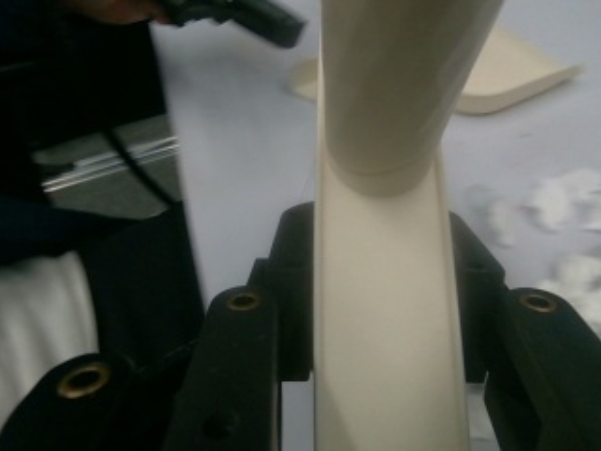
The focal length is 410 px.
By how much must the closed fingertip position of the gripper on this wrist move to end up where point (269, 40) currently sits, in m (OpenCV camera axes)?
(-0.036, -0.114, 0.128)

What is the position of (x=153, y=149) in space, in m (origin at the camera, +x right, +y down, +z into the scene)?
(-0.440, -0.229, 1.265)

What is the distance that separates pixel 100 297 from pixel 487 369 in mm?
272

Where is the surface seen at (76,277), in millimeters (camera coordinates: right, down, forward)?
(-154, 36, 294)

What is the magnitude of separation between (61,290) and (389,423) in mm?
276

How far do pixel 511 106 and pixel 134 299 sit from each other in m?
0.291

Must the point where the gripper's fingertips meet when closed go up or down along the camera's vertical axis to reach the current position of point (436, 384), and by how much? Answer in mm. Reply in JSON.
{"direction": "down", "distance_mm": 21}

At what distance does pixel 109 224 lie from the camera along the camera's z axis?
0.353 meters

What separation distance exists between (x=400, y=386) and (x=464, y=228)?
40mm

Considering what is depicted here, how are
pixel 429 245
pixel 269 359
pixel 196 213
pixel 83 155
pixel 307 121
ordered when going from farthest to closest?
pixel 83 155
pixel 307 121
pixel 196 213
pixel 429 245
pixel 269 359

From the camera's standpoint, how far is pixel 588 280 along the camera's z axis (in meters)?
0.195

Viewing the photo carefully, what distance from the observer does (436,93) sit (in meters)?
0.066

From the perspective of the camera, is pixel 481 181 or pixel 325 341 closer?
pixel 325 341

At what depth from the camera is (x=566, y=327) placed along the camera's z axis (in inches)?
2.42

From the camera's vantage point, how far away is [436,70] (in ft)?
0.201

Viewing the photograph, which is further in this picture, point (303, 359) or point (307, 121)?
point (307, 121)

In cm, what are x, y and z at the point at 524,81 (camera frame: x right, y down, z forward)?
(15.0, -9.7, 26.1)

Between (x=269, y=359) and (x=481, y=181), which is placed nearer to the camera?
(x=269, y=359)

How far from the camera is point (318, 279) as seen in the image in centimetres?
7.9

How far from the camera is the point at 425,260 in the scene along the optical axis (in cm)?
8.0

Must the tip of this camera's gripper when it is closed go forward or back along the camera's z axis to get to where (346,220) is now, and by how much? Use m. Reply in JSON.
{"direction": "back", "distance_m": 0.024}

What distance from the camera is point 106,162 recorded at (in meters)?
1.368

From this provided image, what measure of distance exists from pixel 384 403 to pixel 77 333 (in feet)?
0.807

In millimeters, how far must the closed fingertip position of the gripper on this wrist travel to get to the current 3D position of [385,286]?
34

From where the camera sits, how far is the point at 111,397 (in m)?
0.058

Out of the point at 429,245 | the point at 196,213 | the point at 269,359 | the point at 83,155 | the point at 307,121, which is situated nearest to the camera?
the point at 269,359

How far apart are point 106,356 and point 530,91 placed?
30.0 cm
